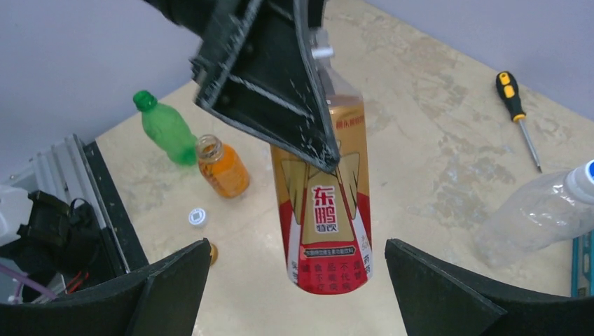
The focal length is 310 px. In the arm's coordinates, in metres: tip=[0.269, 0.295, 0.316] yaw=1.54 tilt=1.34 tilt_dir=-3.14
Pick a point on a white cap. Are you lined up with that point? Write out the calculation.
White cap: pixel (580, 176)
Where the gripper would land if lowered straight down: (315, 287)
Gap right in the image: about 0.215 m
Gap up in the image: about 0.077 m
Image right, in the arm's axes = (cos(yaw), sin(yaw)) = (cos(1.54), sin(1.54)) = (0.031, 1.000)
Image up, in the arm's axes = (-sin(yaw), cos(yaw)) = (-1.000, 0.031)
Move = gap right * image right + gap up * image up = 0.215 * (0.031, 1.000) + 0.077 * (-1.000, 0.031) = (-0.070, 0.217) m
New position = tip + move = (0.269, 0.295) + (-0.070, 0.217) = (0.199, 0.512) m
Length of the move = sqrt((-0.070)^2 + 0.217^2) = 0.228 m
Lined up (within 0.02 m)? 0.228 >= 0.02, so no
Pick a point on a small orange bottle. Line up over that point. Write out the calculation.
Small orange bottle: pixel (223, 171)
Where the gripper would land if lowered straight down: (315, 287)
Gap right in the image: about -0.144 m
Gap up in the image: about 0.205 m
Image right, in the arm's axes = (cos(yaw), sin(yaw)) = (cos(1.54), sin(1.54)) = (0.031, 1.000)
Image up, in the arm's axes = (-sin(yaw), cos(yaw)) = (-1.000, 0.031)
Move = gap right * image right + gap up * image up = -0.144 * (0.031, 1.000) + 0.205 * (-1.000, 0.031) = (-0.209, -0.138) m
New position = tip + move = (0.269, 0.295) + (-0.209, -0.138) = (0.060, 0.157) m
Length of the move = sqrt((-0.209)^2 + (-0.138)^2) = 0.250 m
Lined up before the move (within 0.02 m)? 0.250 >= 0.02, so no
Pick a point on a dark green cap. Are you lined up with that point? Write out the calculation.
Dark green cap: pixel (145, 101)
Where the gripper would land if lowered straight down: (315, 287)
Gap right in the image: about -0.248 m
Gap up in the image: about 0.287 m
Image right, in the arm's axes = (cos(yaw), sin(yaw)) = (cos(1.54), sin(1.54)) = (0.031, 1.000)
Image up, in the arm's axes = (-sin(yaw), cos(yaw)) = (-1.000, 0.031)
Move = gap right * image right + gap up * image up = -0.248 * (0.031, 1.000) + 0.287 * (-1.000, 0.031) = (-0.295, -0.239) m
New position = tip + move = (0.269, 0.295) + (-0.295, -0.239) = (-0.026, 0.056) m
Length of the move = sqrt((-0.295)^2 + (-0.239)^2) = 0.380 m
Lined up (within 0.02 m)? 0.380 >= 0.02, so no
